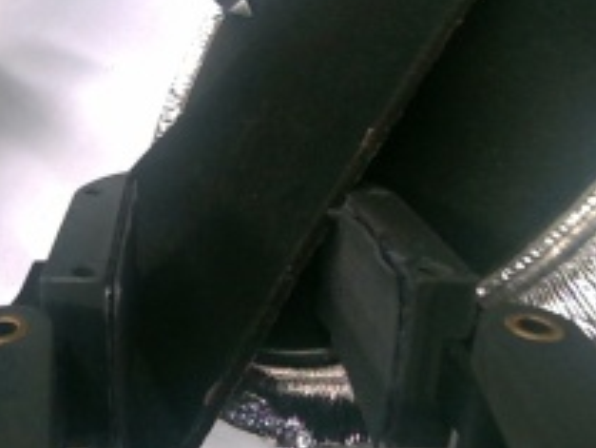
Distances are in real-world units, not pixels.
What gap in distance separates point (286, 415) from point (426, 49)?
0.061 metres

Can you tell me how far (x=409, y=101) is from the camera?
0.108 metres

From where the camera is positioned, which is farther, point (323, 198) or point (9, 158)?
point (9, 158)

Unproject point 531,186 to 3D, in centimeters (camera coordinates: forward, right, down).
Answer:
(9.3, 3.1, -0.5)

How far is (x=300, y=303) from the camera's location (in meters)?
0.101

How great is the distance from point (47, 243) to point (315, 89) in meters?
0.112

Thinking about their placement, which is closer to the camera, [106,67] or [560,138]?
[560,138]

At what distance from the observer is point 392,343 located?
0.239ft

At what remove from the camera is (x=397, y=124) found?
0.108m

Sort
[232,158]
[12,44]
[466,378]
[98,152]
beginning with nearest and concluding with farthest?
[466,378] < [232,158] < [98,152] < [12,44]

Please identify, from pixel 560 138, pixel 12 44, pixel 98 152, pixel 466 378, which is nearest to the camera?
pixel 466 378

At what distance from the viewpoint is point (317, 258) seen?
96 millimetres

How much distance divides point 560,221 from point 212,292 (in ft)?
0.158

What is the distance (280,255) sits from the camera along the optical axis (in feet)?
0.303

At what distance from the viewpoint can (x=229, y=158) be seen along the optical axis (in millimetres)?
114

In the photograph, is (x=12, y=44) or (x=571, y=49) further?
(x=12, y=44)

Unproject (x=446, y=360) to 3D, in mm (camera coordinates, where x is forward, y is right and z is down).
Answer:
(72, 15, 15)

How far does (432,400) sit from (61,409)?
40 mm

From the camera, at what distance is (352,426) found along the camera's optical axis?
0.096m

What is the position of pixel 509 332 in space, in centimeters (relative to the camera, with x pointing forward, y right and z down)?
(6.9, 2.1, 1.1)

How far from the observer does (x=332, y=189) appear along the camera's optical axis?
0.309ft

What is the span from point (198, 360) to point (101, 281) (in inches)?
1.02
